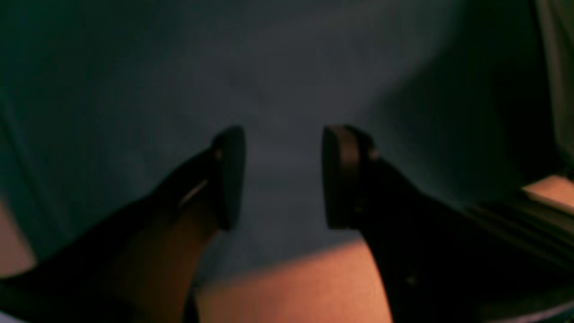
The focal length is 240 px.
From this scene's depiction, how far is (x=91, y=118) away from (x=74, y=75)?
2.9cm

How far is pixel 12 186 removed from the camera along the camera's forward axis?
0.174 meters

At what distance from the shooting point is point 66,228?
181 mm

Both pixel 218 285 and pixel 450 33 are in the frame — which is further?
pixel 218 285

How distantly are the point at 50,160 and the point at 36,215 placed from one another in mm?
46

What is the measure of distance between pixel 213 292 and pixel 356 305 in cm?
11.2

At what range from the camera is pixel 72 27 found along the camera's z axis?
0.504 feet

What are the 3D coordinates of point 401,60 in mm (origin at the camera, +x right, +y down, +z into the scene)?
(70, -67, 156)

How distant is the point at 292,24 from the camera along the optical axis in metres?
0.153

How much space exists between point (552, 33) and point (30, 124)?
34.9 cm

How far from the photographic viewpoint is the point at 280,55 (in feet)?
0.513

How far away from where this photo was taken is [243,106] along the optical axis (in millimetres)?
163

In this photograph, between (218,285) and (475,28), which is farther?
(218,285)

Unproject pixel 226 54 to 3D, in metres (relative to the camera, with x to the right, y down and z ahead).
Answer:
(-0.042, -0.071, 0.156)

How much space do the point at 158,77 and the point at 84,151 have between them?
76 millimetres

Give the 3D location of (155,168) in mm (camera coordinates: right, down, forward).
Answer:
(-96, 3, 171)

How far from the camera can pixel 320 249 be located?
0.598ft

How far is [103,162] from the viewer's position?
0.560ft

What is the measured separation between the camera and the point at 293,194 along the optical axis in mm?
174

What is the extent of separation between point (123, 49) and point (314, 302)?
22.5cm
